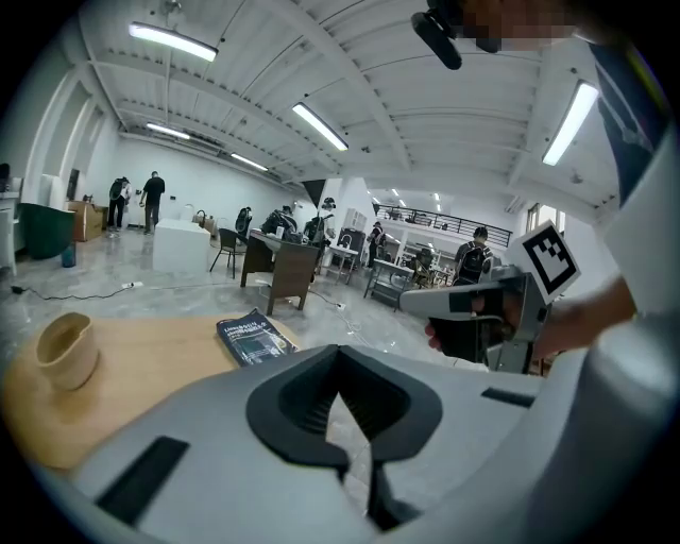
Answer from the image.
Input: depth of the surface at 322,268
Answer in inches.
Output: 158.3 in
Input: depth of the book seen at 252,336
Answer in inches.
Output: 18.6 in
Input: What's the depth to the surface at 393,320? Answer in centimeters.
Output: 229.7 cm
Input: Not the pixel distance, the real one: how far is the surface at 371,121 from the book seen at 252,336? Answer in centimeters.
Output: 307.6 cm
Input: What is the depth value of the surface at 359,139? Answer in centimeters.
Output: 255.7 cm
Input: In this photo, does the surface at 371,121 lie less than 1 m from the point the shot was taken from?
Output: no
